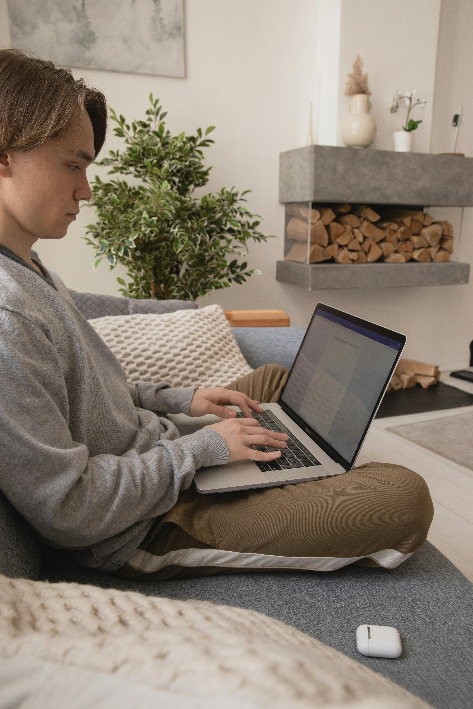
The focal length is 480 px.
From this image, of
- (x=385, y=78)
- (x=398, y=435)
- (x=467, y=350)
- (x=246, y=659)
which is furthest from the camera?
(x=467, y=350)

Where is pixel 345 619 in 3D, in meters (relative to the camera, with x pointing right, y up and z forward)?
(0.16, -0.40, 0.72)

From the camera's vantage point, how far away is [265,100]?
2.76m

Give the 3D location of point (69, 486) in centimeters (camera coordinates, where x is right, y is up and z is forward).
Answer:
(-23, -18, 65)

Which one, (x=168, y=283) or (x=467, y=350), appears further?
(x=467, y=350)

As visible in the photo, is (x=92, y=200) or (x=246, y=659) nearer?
(x=246, y=659)

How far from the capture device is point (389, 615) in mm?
726

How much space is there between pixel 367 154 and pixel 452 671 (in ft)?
8.15

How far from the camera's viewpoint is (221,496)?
0.87 metres

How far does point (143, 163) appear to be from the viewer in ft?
7.39

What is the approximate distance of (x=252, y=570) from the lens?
0.82 metres

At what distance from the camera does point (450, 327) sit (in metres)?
3.56

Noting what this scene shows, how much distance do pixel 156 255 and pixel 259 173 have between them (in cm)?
96

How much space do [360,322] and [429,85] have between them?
257cm

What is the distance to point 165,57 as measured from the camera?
2.51 m

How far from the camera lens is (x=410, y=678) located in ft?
2.02

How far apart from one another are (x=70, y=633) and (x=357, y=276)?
260 centimetres

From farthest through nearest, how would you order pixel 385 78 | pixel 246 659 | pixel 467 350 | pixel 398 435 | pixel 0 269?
pixel 467 350
pixel 385 78
pixel 398 435
pixel 0 269
pixel 246 659

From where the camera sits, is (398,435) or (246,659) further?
(398,435)

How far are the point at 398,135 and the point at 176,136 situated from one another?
1299mm

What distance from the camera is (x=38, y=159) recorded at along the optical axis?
72 centimetres

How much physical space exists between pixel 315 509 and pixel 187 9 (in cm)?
272

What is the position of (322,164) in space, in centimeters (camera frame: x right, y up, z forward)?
(45, 98, 248)
